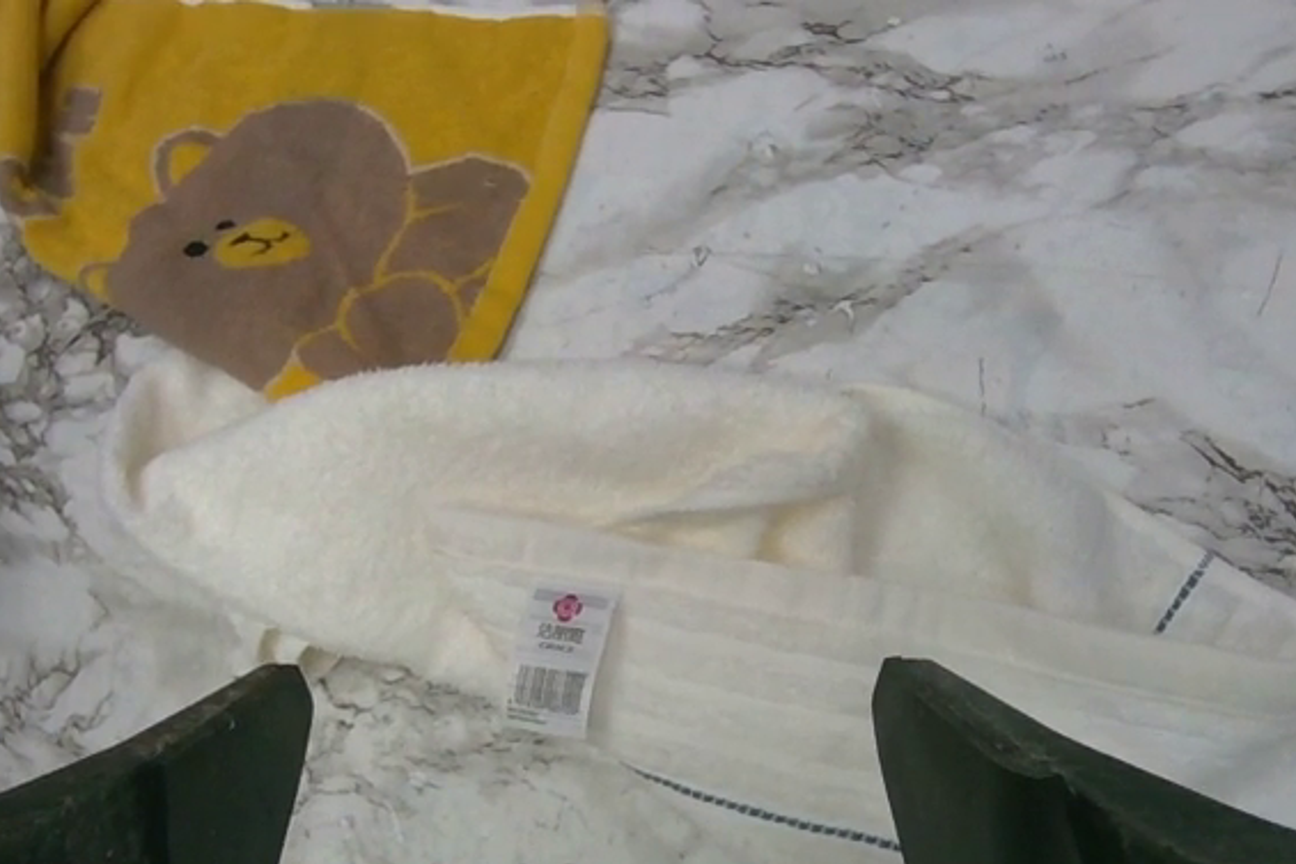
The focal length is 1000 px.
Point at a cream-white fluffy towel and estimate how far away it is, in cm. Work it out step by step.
Position in the image: (822, 528)
Opposite edges: (662, 785), (850, 390)
Size in the image = √((850 - 662)² + (785 - 390)²) = 437 px
Actual size ≈ 13.8 cm
Depth = focal length × actual size / size in the image = 1000 × 13.8 / 437 = 31.6 cm
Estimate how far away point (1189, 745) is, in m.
0.267
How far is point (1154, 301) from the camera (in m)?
0.293
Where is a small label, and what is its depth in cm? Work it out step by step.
Position in the image: (567, 619)
Opposite edges: (540, 730), (574, 590)
Size in the image = √((574 - 540)² + (730 - 590)²) = 144 px
Actual size ≈ 4.5 cm
Depth = focal length × actual size / size in the image = 1000 × 4.5 / 144 = 31.2 cm
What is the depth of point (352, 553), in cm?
34.7
